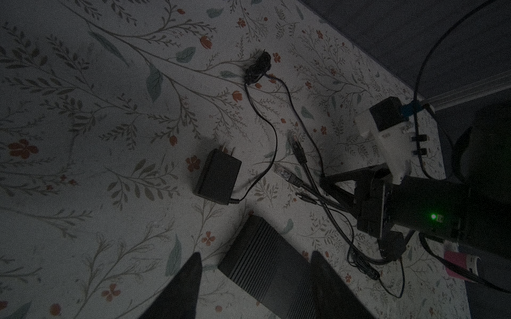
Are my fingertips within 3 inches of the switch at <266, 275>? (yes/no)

No

